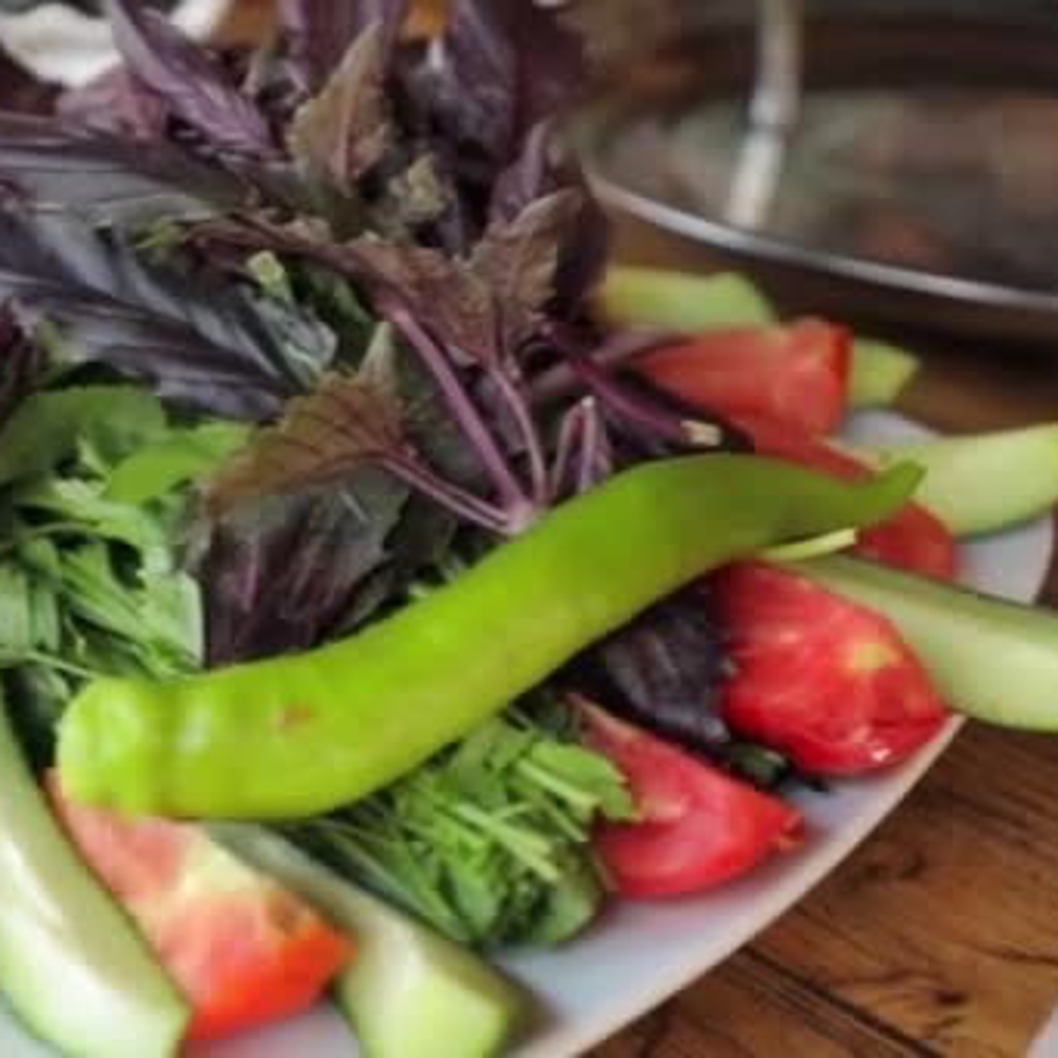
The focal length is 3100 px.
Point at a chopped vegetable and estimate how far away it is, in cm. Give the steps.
Pixel: (437, 648)
Edge pixels: (85, 802), (907, 468)
Apparent size = √((907 - 85)² + (802 - 468)²) = 887 px
Physical size ≈ 14.2 cm
Depth = focal length · physical size / apparent size = 3100 · 14.2 / 887 = 49.6 cm
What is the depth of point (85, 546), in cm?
55.3
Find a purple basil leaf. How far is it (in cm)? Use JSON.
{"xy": [44, 156], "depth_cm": 55.2}
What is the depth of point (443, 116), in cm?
61.3
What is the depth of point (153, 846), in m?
0.497
